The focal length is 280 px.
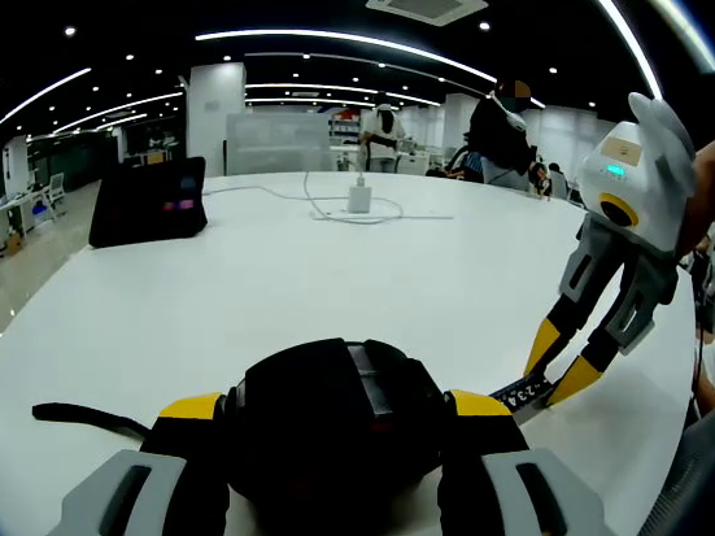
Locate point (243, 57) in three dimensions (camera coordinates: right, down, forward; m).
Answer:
(-1.894, -3.627, 3.382)

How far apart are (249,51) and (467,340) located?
5.080 meters

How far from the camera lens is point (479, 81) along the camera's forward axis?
13.987 feet

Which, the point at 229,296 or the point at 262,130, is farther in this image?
the point at 262,130

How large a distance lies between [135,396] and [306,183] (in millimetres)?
772

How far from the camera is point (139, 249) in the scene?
13.00 inches

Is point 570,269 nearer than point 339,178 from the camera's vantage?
Yes

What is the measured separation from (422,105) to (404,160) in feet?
10.555

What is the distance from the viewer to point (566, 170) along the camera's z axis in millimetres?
4195

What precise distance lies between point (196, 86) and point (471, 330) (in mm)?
5334

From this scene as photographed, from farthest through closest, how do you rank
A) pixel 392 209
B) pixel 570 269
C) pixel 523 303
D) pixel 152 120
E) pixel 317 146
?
pixel 152 120 → pixel 317 146 → pixel 392 209 → pixel 523 303 → pixel 570 269

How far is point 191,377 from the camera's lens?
15.9 cm

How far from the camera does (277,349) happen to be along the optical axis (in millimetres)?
199

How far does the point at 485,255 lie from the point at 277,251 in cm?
31.7

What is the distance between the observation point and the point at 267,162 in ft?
3.519

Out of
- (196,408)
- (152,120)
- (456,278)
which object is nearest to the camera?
(196,408)

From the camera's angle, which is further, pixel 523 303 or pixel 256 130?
pixel 256 130

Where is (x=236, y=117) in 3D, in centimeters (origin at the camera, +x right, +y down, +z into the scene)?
(-51.8, -66.2, 98.7)

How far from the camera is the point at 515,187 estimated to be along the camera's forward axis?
4.320ft

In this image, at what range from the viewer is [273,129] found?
1.046 metres

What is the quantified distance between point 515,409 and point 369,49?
5144 mm

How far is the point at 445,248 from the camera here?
1.365ft

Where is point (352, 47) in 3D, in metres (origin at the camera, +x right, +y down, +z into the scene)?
(-0.028, -3.712, 3.528)
